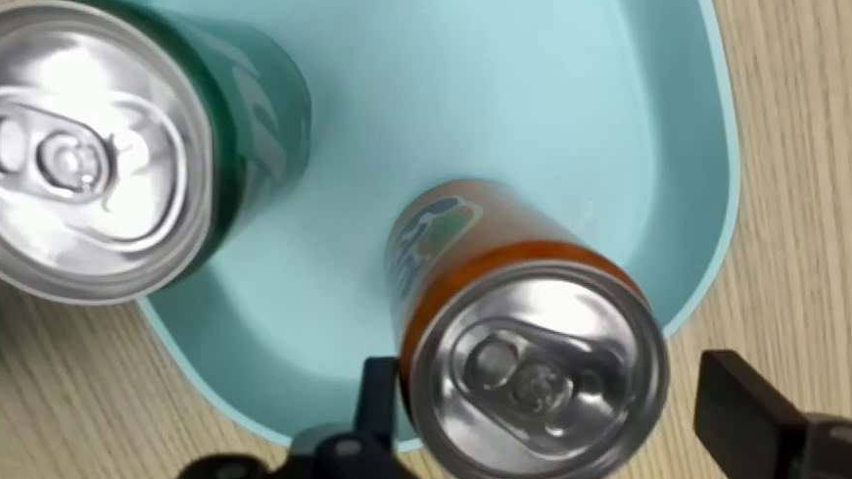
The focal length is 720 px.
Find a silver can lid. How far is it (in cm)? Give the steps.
Location: (541, 360)
Edge pixels: (426, 444), (652, 315)
Size in the image = sqrt((652 - 426)^2 + (444 - 315)^2) = 260 px
Actual size: about 5.2 cm
Distance from the camera = focal length * actual size / size in the image = 720 * 5.2 / 260 = 14.4 cm
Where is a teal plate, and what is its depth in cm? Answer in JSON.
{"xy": [523, 76], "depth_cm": 23.1}
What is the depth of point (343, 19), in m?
0.223
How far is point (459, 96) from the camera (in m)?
0.232
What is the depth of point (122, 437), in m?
0.266
